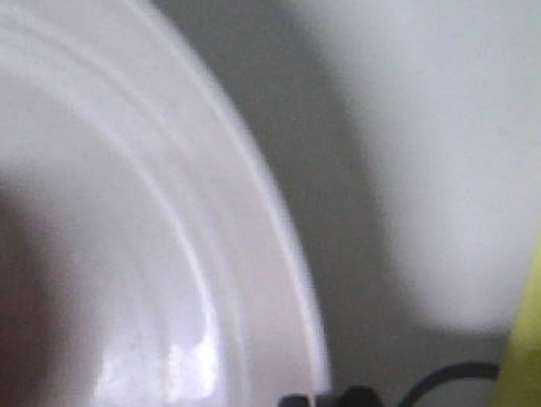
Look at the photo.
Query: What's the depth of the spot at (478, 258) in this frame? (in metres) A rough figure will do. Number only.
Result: 0.13
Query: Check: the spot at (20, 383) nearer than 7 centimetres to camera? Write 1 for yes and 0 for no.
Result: 0
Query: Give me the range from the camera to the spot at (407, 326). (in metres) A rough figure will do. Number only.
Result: 0.14
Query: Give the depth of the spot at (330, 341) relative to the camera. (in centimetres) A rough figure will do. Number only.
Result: 14
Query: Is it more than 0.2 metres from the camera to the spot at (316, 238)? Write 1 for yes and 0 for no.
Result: 0
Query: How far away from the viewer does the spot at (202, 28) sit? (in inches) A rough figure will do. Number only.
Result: 7
